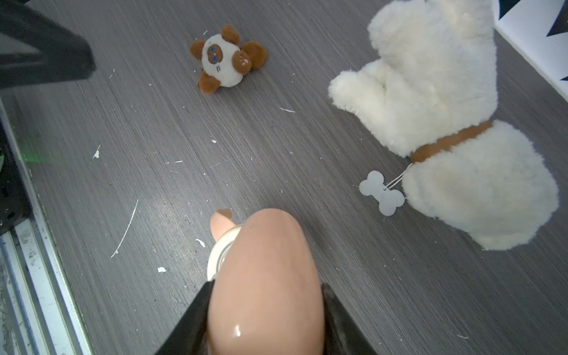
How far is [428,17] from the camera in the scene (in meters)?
0.172

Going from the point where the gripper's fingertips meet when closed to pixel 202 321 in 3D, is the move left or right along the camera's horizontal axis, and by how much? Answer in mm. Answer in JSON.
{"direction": "left", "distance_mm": 27}

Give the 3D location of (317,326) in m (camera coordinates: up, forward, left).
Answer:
(-0.049, 0.071, -0.016)

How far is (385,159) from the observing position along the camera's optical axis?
272mm

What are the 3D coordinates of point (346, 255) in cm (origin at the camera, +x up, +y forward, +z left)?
(-9.1, 25.3, -9.3)

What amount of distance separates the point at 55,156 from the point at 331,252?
42.4cm

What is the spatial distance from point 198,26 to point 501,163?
1.378ft

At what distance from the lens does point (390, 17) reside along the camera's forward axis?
0.178m

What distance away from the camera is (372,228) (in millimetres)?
257

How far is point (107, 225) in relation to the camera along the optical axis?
27.8 centimetres

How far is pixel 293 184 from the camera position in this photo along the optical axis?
0.273 m

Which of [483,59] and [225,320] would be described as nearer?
[225,320]

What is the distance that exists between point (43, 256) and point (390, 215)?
47.2cm

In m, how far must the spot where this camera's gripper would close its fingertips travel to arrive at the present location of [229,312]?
0.033

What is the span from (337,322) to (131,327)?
300 millimetres

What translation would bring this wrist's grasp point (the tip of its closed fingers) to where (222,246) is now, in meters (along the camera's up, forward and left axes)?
(0.004, 0.052, 0.039)

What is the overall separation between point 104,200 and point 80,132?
112 millimetres

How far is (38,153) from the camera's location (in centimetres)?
30.3

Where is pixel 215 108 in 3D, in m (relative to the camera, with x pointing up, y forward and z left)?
(0.099, 0.300, 0.088)

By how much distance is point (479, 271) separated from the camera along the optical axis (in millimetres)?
242

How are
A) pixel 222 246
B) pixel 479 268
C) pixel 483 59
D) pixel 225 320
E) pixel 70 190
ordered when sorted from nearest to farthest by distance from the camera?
pixel 225 320 → pixel 222 246 → pixel 483 59 → pixel 479 268 → pixel 70 190

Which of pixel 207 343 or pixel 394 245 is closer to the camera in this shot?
pixel 207 343

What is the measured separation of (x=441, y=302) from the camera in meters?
0.238

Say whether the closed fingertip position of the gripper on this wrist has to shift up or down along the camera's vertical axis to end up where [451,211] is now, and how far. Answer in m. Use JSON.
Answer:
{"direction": "up", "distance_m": 0.023}

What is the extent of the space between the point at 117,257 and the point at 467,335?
17.47 inches

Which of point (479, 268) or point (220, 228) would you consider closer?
point (220, 228)

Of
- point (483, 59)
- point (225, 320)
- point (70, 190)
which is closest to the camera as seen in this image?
point (225, 320)
